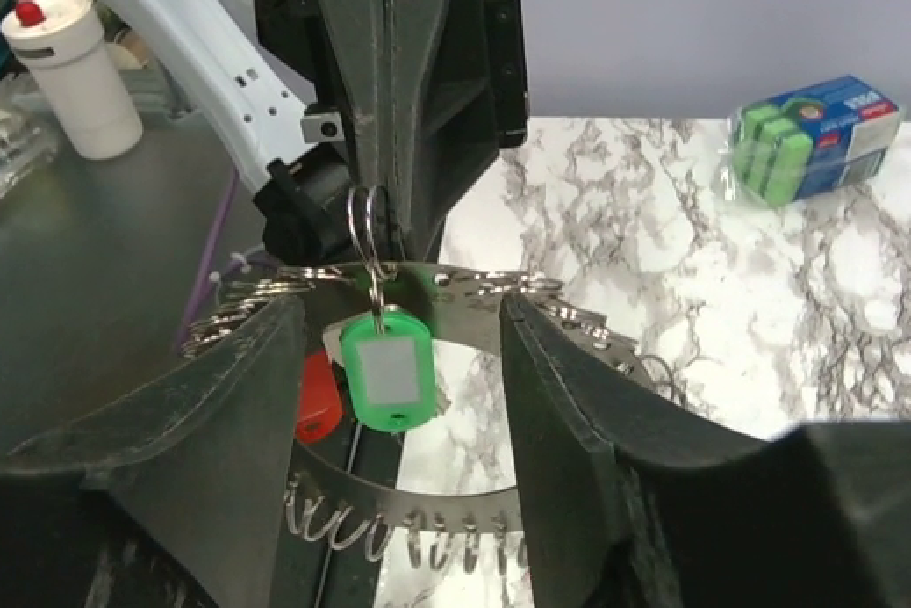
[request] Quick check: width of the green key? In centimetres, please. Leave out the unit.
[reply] 1.9
